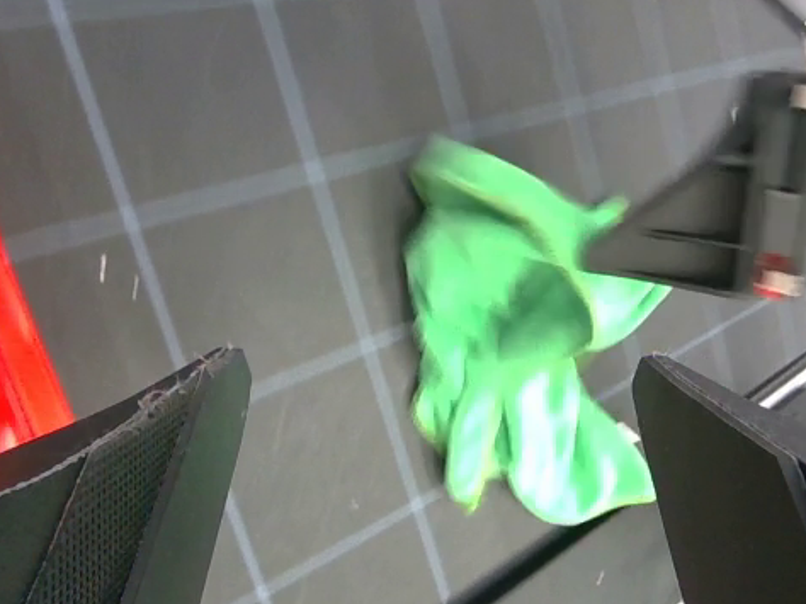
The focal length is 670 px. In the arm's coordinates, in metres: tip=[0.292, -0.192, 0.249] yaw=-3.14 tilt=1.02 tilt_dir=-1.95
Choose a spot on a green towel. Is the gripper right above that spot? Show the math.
Green towel: at (509, 307)
Spot straight below the gripper: (203, 328)
Gap right in the picture ≈ 0.183 m
Gap up in the picture ≈ 0.012 m
Picture right, in the arm's axes = (cos(yaw), sin(yaw)) = (cos(-3.14), sin(-3.14)) = (-1.000, -0.002)
Picture up, in the arm's axes = (-sin(yaw), cos(yaw)) = (0.002, -1.000)
Move = gap right × picture right + gap up × picture up = 0.183 × (-1.000, -0.002) + 0.012 × (0.002, -1.000) = (-0.183, -0.012) m
New position = tip + move = (0.292, -0.192) + (-0.183, -0.012) = (0.109, -0.204) m
Length of the move = √((-0.183)² + (-0.012)²) = 0.183 m
Lined up (within 0.02 m)? 0.183 ≥ 0.02, so no
